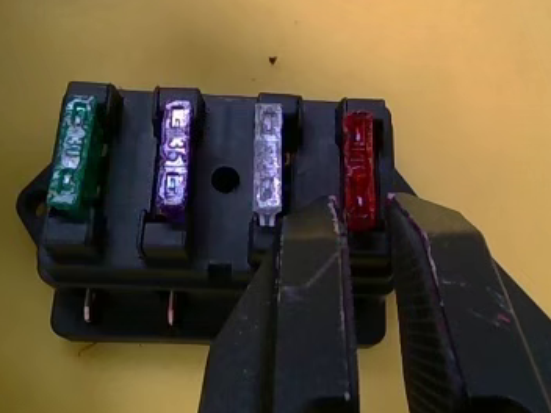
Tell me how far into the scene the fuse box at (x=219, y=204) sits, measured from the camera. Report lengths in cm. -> 11.6 cm
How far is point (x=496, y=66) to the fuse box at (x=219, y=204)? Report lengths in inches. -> 3.1 in
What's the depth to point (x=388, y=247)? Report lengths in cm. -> 10.9 cm
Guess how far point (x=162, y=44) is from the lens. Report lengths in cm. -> 14.5 cm
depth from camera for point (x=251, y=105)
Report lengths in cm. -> 12.2 cm
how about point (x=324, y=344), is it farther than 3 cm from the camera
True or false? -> True
